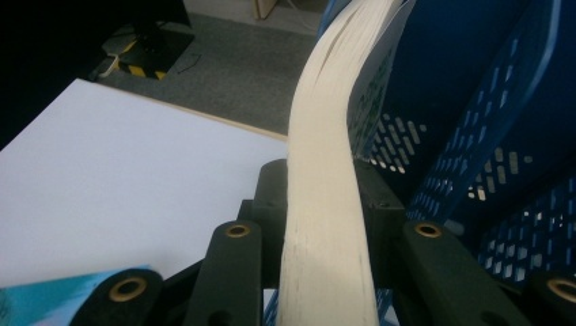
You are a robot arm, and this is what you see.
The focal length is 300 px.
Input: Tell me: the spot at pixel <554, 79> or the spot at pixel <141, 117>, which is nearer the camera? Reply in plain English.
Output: Of the two, the spot at pixel <554, 79> and the spot at pixel <141, 117>, the one nearest the camera is the spot at pixel <554, 79>.
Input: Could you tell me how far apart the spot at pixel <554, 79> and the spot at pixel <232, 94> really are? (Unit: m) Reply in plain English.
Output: Measured point to point, the spot at pixel <554, 79> and the spot at pixel <232, 94> are 1.247 meters apart.
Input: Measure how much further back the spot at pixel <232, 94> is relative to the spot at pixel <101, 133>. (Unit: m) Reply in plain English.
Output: The spot at pixel <232, 94> is more remote from the camera than the spot at pixel <101, 133> by 0.865 meters.
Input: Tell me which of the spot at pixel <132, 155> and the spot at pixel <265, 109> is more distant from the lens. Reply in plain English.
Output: When the spot at pixel <132, 155> and the spot at pixel <265, 109> are compared by camera distance, the farther is the spot at pixel <265, 109>.
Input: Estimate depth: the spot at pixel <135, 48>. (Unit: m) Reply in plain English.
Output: Looking through the camera, the spot at pixel <135, 48> is about 1.516 meters away.
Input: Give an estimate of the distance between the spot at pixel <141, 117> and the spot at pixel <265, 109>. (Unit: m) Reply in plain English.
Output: Measured point to point, the spot at pixel <141, 117> and the spot at pixel <265, 109> are 0.822 meters apart.
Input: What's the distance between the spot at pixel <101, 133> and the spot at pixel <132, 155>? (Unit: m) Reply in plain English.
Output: The distance separating the spot at pixel <101, 133> and the spot at pixel <132, 155> is roughly 0.077 meters.
